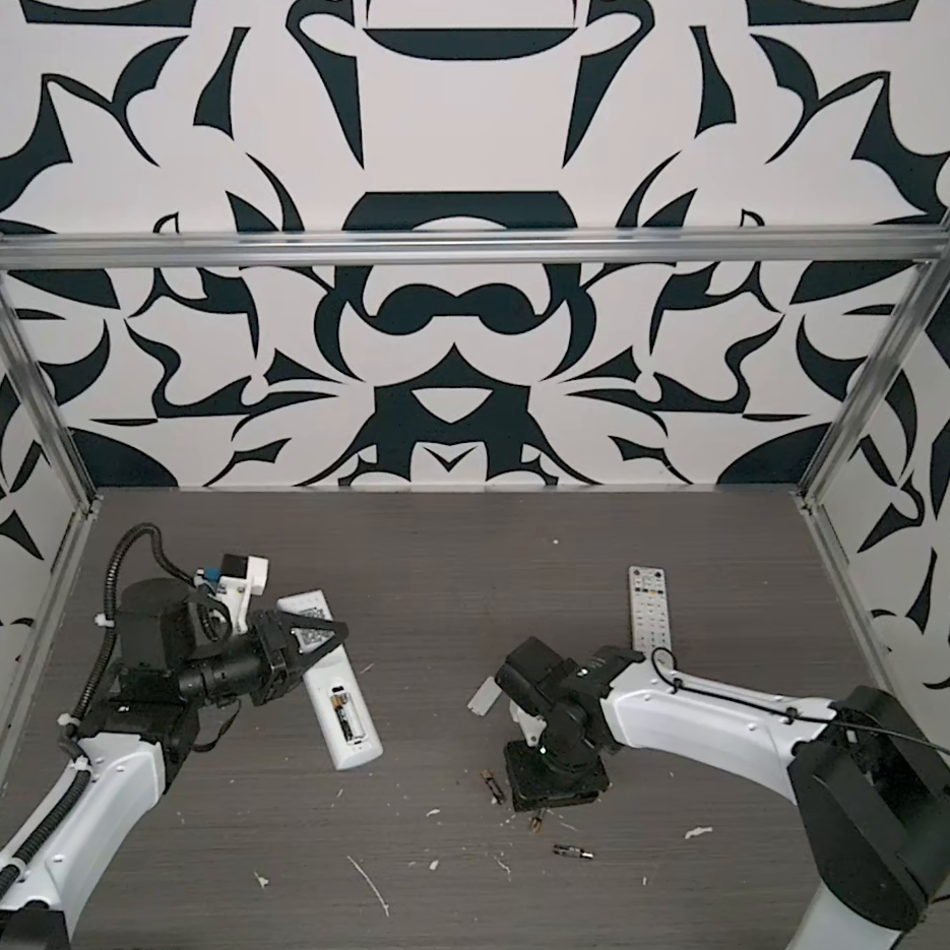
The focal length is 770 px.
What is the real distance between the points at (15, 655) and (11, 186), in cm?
60.6
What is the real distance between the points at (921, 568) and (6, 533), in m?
1.232
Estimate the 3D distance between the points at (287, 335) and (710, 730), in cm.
78.1
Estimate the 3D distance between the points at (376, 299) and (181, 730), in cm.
65.3
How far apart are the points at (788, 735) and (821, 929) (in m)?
0.185
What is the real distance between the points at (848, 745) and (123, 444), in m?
1.071
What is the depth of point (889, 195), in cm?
92.2
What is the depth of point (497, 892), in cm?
84.6
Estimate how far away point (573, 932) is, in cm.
82.0
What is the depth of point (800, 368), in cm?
111.4
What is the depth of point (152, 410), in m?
1.163
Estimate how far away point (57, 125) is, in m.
0.856
